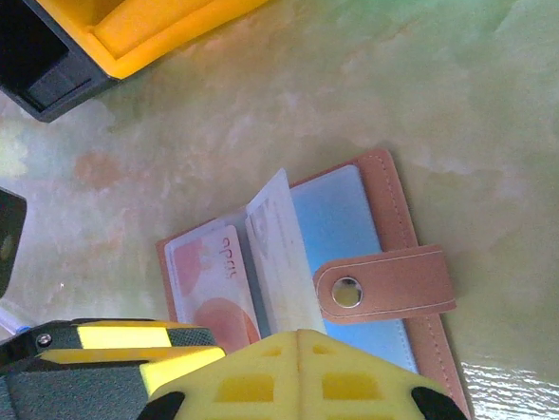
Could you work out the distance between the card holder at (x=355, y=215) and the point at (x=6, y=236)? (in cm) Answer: Approximately 14.1 centimeters
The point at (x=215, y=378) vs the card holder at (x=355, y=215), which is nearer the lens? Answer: The point at (x=215, y=378)
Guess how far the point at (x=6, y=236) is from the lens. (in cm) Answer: Approximately 15.2 centimeters
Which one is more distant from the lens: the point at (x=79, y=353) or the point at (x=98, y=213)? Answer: The point at (x=98, y=213)
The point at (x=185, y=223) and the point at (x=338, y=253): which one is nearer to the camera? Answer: The point at (x=338, y=253)
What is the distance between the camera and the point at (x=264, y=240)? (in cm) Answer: Approximately 16.4 centimeters
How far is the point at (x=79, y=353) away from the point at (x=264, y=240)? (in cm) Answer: Approximately 8.0 centimeters
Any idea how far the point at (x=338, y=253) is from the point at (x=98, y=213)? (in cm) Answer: Approximately 22.8 centimeters
